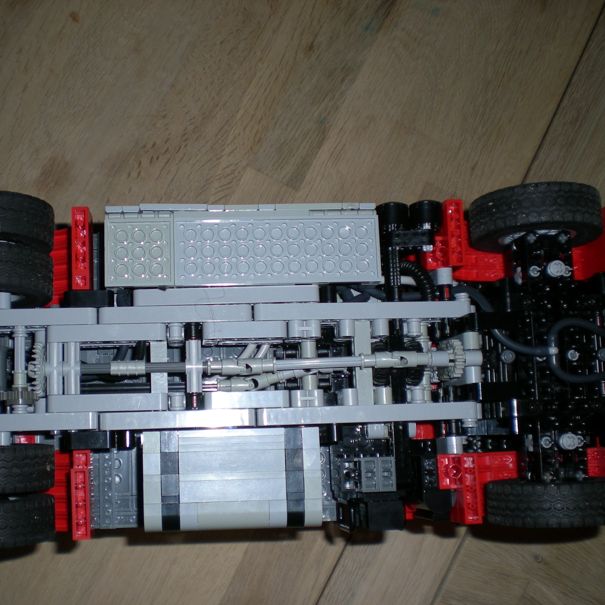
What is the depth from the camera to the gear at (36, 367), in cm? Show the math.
Edges: (36, 342), (36, 397)
Physical size parallel to the image plane ~ 2.5 cm
Apparent size = 397 - 342 = 55 px
Focal length ~ 890 px
Depth = focal length * physical size / apparent size = 890 * 2.5 / 55 = 40.5 cm
